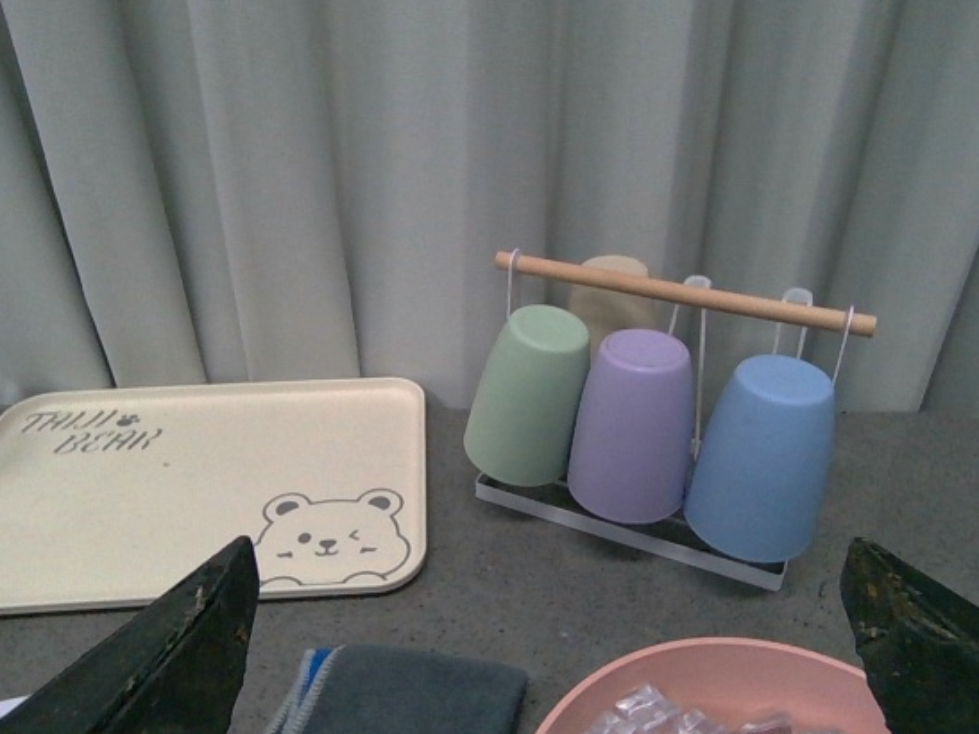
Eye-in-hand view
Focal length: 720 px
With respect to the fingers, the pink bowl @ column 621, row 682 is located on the right.
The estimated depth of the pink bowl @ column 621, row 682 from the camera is 30.8 cm.
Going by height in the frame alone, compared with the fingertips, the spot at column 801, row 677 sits lower.
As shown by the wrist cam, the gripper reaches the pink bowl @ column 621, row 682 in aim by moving down.
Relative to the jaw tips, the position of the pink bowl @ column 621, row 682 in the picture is lower.
